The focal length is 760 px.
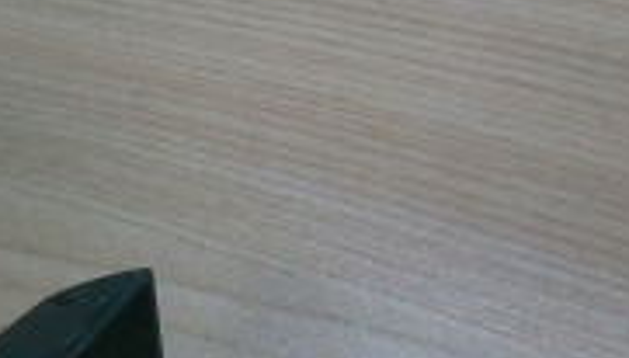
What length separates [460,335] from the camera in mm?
111

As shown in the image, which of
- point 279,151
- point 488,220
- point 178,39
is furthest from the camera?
point 178,39

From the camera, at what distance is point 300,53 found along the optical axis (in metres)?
0.155

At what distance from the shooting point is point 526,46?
139 millimetres

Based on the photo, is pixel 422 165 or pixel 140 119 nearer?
pixel 422 165

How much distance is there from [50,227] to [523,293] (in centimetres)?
8.8

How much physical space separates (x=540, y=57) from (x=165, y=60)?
3.04 inches

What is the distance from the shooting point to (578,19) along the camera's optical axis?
13.9 centimetres

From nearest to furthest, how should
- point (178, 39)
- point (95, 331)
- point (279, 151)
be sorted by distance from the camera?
point (95, 331) → point (279, 151) → point (178, 39)

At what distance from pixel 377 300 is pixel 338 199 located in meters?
0.021

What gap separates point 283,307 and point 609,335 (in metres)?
0.052

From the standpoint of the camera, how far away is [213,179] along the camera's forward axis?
143mm

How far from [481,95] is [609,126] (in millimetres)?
24

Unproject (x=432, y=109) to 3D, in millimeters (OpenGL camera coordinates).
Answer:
(22, 13, -137)

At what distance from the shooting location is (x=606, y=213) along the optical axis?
115 millimetres

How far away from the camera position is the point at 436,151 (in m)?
0.132

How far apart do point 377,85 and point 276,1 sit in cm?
3.5

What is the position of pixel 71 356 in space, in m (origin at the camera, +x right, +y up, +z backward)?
(-0.022, -0.017, -0.074)

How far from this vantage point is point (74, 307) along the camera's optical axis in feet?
0.272

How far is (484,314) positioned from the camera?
0.367 ft

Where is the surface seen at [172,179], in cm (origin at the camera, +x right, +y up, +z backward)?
(-2.6, 0.0, -14.6)

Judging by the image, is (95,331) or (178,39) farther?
(178,39)

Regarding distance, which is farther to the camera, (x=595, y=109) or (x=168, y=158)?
(x=168, y=158)
